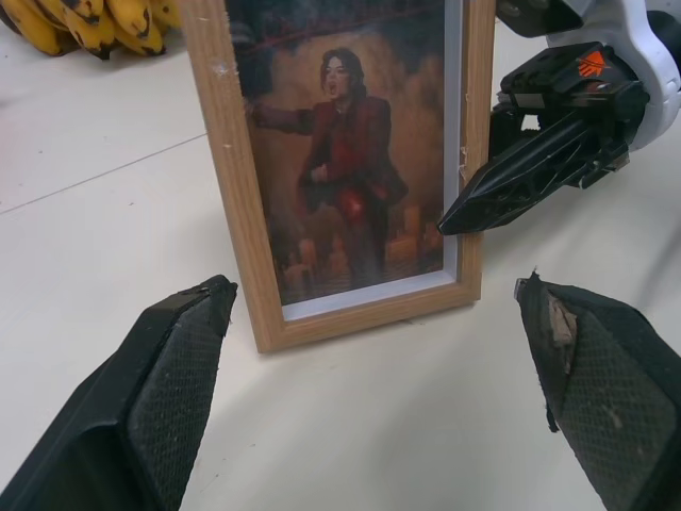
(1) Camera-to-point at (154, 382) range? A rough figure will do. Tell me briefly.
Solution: 0.06 m.
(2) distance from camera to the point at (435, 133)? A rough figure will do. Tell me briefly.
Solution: The point at (435, 133) sits about 0.17 m away.
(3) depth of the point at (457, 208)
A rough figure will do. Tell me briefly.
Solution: 0.18 m or so.
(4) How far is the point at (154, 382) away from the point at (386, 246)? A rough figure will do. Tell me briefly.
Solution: Straight line: 0.14 m.
